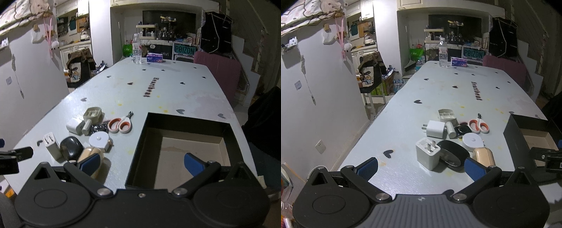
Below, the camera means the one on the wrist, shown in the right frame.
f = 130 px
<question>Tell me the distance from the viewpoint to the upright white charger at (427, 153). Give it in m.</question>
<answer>0.228</answer>
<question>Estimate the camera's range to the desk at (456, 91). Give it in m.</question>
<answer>0.538</answer>
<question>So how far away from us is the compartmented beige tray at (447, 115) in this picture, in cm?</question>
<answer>37.9</answer>
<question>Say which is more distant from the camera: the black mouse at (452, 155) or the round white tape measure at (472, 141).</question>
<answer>round white tape measure</answer>
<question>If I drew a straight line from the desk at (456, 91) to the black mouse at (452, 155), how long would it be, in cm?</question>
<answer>37.1</answer>
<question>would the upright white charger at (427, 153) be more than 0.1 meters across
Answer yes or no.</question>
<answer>No.</answer>
